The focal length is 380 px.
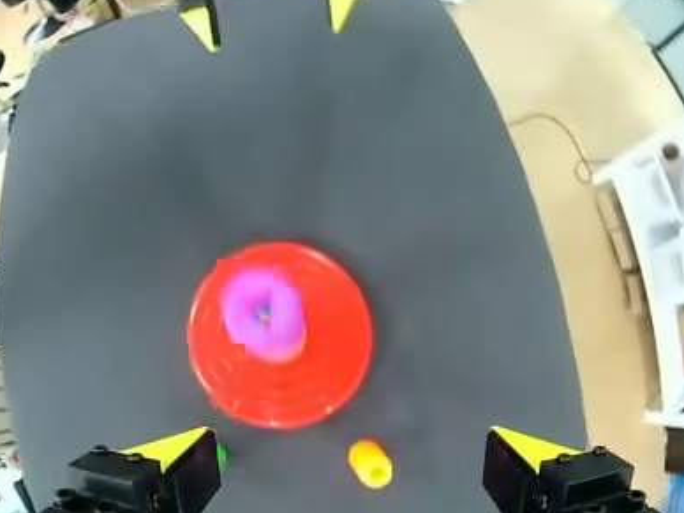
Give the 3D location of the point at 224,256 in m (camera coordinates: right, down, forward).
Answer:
(-0.115, -0.002, 0.355)

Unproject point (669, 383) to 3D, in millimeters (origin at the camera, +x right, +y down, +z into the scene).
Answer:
(1322, 464, 1006)

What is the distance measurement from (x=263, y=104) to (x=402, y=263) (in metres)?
0.242

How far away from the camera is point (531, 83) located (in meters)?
1.401

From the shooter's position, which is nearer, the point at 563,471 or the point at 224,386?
the point at 563,471

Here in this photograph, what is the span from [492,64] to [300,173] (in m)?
1.453

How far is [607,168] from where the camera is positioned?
124.3 cm

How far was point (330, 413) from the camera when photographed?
1.005ft

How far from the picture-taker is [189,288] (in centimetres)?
34.3

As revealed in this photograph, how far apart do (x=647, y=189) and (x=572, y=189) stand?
340 mm

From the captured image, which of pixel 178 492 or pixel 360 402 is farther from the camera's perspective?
pixel 360 402

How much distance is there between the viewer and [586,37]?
63.05 inches

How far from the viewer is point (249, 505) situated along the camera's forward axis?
0.293 metres

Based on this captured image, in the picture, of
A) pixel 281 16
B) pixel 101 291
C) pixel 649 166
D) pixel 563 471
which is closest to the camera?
pixel 563 471

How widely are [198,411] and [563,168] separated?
4.949 feet

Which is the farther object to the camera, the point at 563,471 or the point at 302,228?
the point at 302,228

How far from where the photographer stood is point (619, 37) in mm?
1703

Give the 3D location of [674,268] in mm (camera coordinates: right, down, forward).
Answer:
(1242, -5, 991)

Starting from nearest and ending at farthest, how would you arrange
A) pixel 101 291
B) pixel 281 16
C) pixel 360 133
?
pixel 101 291
pixel 360 133
pixel 281 16

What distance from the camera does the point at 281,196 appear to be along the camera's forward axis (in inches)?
14.86

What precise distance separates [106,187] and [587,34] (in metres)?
2.524

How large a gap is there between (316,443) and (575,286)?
1.219 meters

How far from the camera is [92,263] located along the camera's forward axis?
338mm
